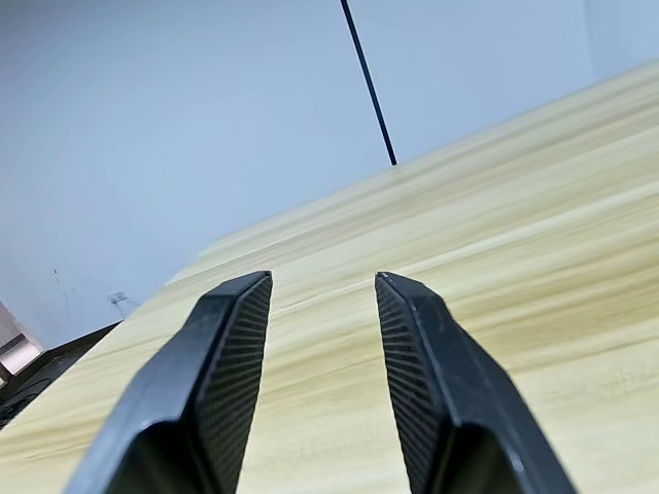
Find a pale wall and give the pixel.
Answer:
(207, 102)

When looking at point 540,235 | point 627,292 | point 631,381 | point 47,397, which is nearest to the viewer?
point 631,381

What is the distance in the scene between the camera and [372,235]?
42.9 centimetres

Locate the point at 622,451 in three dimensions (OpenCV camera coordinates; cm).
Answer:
(10.6, 6.8, 11.2)

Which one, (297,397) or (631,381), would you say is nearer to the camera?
(631,381)

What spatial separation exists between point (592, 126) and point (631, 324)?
0.44 metres

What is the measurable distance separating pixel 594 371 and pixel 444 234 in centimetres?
21.2

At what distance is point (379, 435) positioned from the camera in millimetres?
159

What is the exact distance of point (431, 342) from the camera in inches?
2.45

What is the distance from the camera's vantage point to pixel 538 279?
0.21 m

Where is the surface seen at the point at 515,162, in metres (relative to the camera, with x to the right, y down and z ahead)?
(0.263, -0.147, 0.450)

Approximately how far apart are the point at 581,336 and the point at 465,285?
8.6cm

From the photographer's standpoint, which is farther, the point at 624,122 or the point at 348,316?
the point at 624,122

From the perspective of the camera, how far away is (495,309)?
0.20 m

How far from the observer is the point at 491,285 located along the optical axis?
0.23 m

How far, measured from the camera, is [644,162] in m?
0.29

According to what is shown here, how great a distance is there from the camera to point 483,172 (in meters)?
0.47

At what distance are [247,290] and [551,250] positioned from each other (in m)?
0.24
